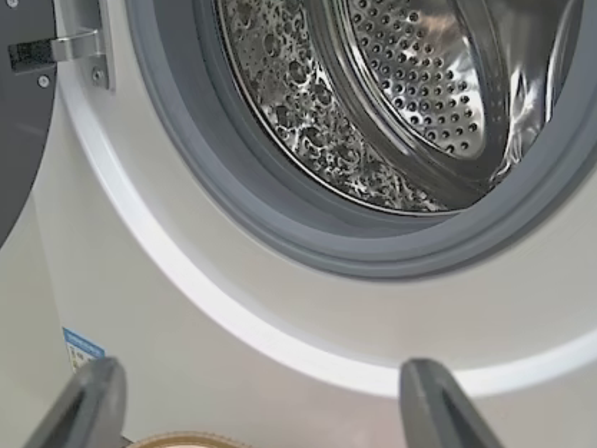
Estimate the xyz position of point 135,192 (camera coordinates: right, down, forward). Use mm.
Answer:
(-130, -25, 564)

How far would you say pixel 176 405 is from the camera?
1.979ft

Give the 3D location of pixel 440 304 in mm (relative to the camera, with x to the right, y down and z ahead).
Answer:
(87, 50, 442)

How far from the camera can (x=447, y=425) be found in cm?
9.4

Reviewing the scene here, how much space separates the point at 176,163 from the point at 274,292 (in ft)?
0.39

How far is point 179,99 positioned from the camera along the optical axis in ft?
1.69

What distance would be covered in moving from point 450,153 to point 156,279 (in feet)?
1.22

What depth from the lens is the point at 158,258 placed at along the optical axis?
1.803ft

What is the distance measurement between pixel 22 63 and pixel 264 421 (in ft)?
1.04

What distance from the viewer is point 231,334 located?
1.727 feet

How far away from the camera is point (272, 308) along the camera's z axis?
517 millimetres

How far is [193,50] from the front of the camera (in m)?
0.54

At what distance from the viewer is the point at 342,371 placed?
1.599ft

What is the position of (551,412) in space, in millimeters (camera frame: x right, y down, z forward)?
(145, 107, 399)

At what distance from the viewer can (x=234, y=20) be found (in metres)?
0.60
